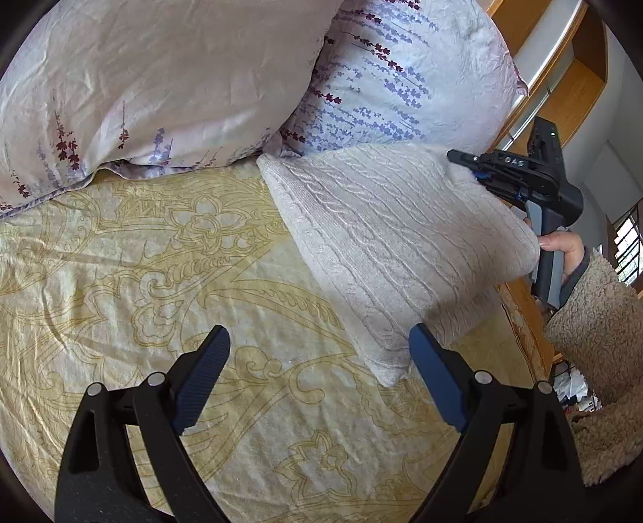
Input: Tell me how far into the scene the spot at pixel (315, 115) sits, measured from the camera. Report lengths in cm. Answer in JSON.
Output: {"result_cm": 26.0}
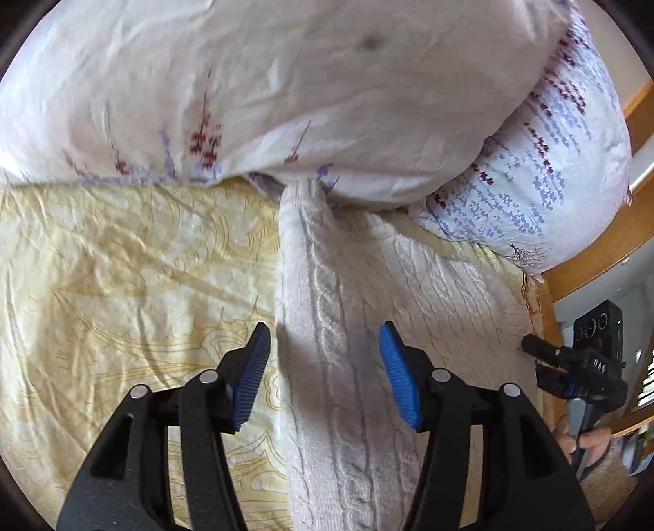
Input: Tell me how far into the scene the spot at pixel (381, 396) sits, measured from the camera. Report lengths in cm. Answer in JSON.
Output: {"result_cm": 11.1}
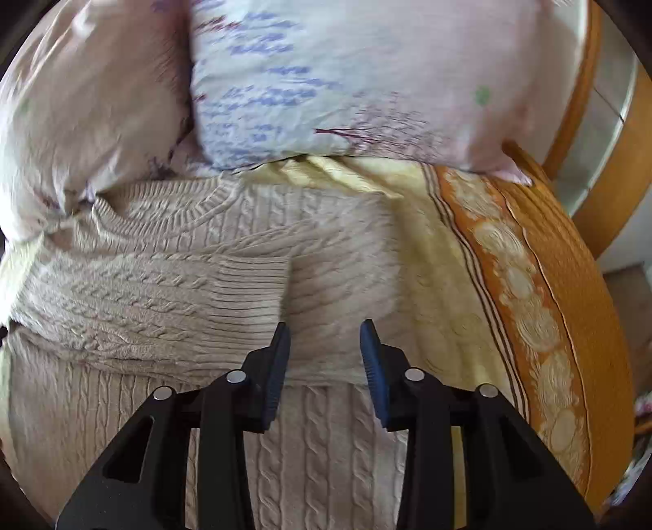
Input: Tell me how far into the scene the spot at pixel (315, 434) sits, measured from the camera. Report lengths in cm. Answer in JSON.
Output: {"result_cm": 12.8}
